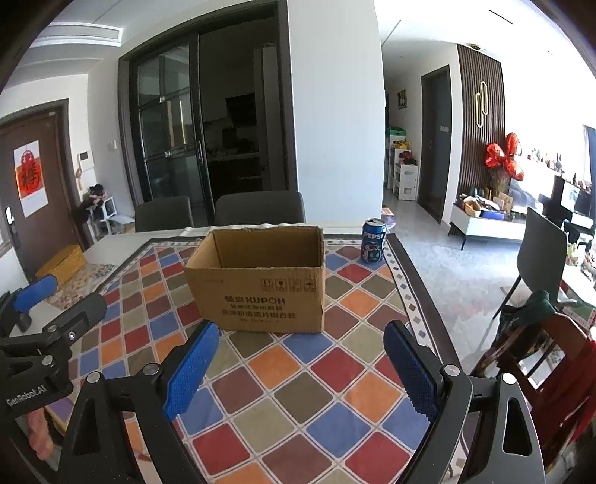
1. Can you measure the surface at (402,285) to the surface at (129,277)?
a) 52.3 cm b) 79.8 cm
b
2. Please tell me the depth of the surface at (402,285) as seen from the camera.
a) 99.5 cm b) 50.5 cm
b
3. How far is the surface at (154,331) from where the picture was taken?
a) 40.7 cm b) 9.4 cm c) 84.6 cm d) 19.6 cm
a
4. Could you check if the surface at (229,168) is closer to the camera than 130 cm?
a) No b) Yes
a
